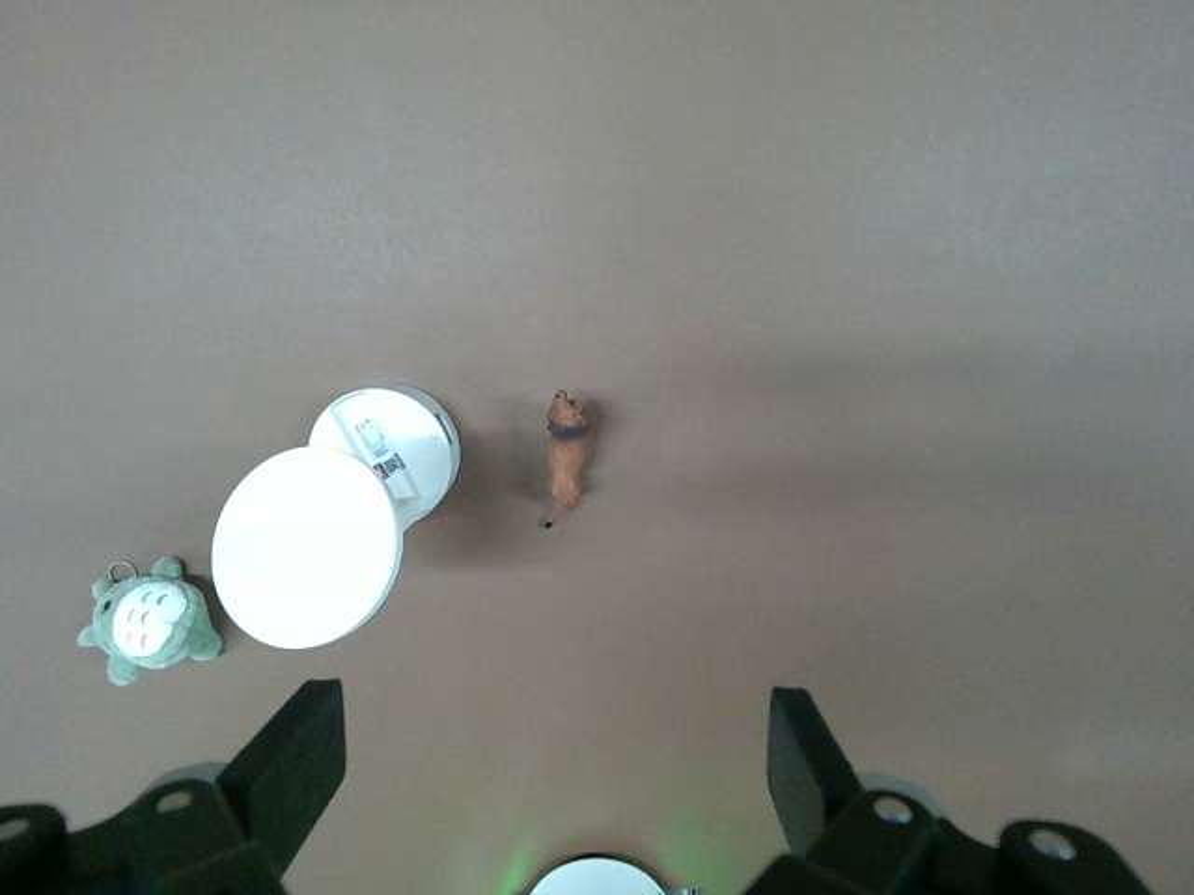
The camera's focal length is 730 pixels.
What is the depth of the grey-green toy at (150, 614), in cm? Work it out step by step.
Actual size ~ 11.5 cm
Edge pixels: (78, 636), (204, 599)
Size in the image = sqrt((204 - 78)**2 + (636 - 599)**2) = 131 px
Depth = focal length * actual size / size in the image = 730 * 11.5 / 131 = 64.1 cm
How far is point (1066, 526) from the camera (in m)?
0.637
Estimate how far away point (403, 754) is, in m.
0.691
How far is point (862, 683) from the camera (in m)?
0.671
